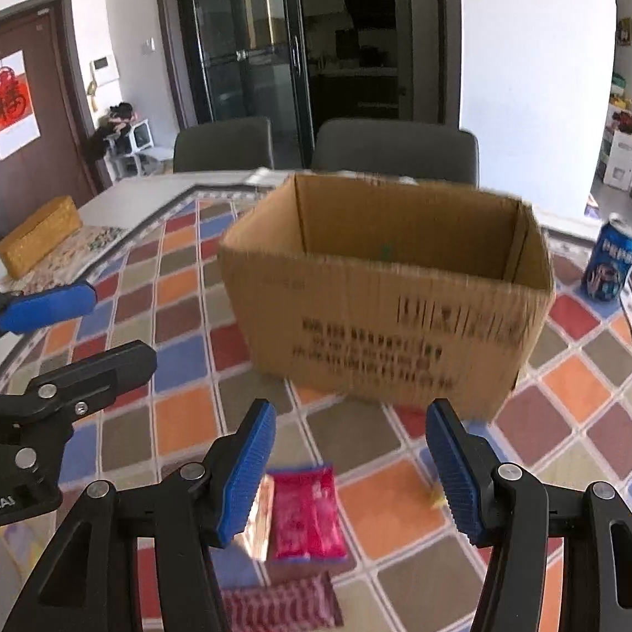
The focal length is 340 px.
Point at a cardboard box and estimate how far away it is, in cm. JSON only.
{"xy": [389, 293], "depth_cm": 20.5}
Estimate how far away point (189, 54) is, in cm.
135.5
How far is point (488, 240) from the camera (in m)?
0.308
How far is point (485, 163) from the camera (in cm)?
123.6
